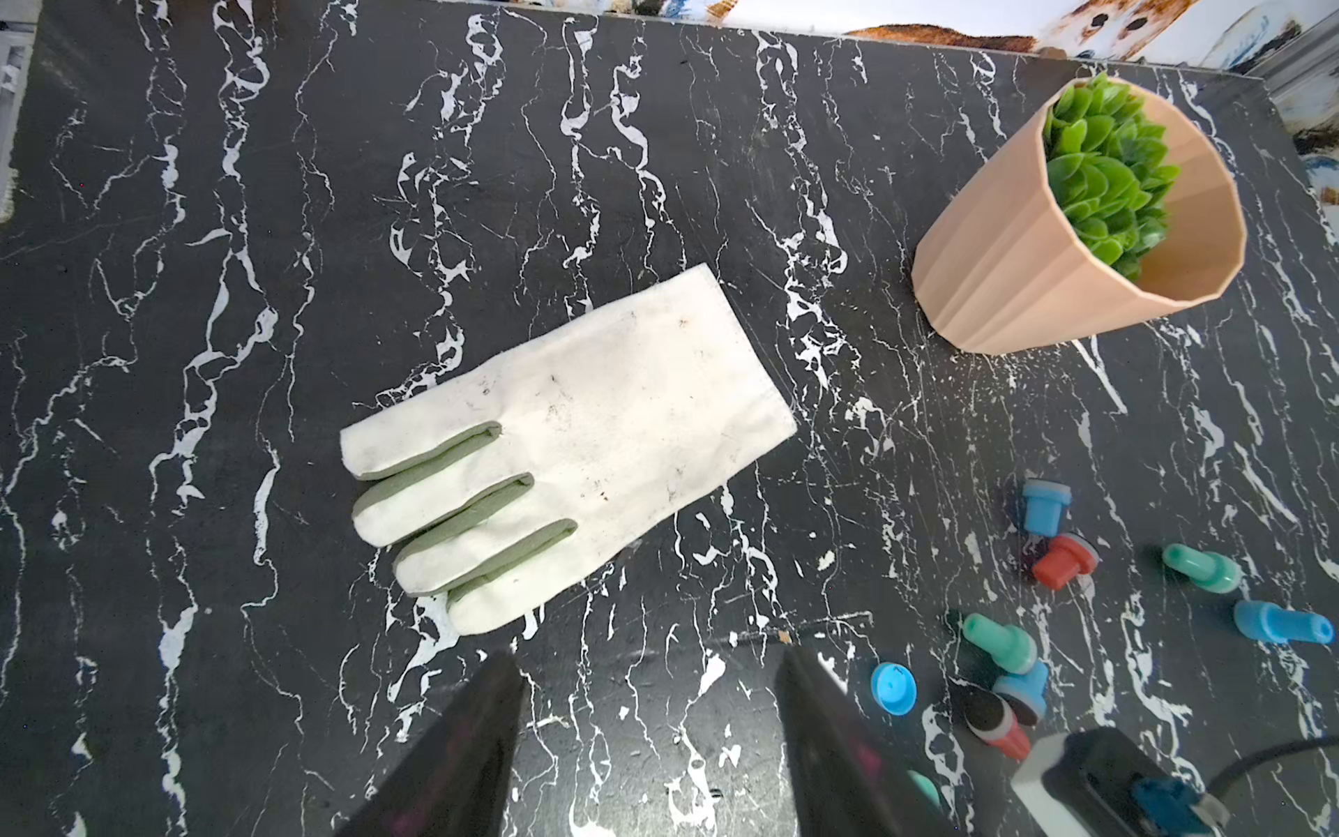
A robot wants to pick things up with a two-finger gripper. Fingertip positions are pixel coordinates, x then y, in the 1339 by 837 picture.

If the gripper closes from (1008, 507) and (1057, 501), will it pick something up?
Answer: Yes

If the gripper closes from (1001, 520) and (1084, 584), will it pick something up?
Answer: Yes

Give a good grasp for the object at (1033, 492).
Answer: [[1044, 472], [1044, 608]]

